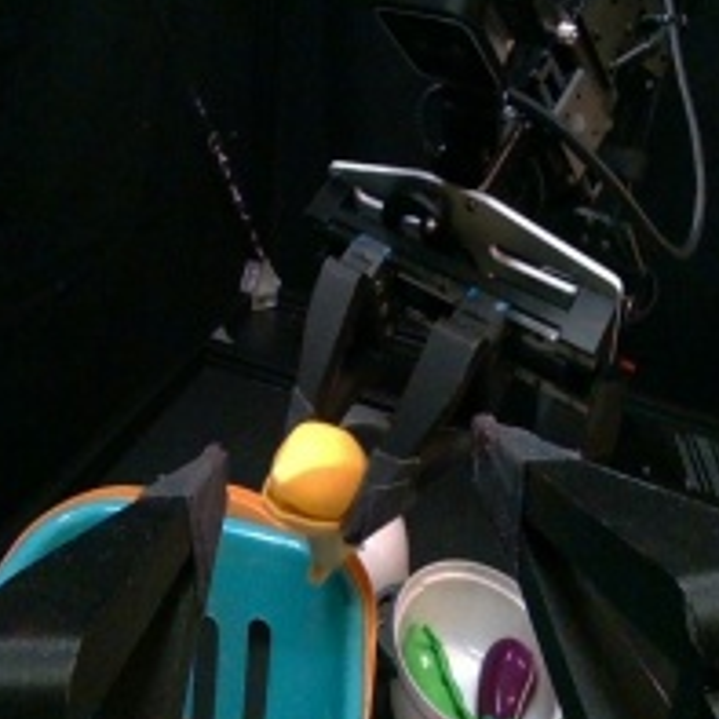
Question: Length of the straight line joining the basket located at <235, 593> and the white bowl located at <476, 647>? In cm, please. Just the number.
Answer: 19.8

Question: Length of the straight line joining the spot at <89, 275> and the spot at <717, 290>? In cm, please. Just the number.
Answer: 74.6

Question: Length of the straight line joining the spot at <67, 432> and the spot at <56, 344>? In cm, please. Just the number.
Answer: 6.6

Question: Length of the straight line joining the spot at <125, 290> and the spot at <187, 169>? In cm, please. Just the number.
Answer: 13.6

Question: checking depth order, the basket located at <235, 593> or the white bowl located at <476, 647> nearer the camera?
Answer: basket

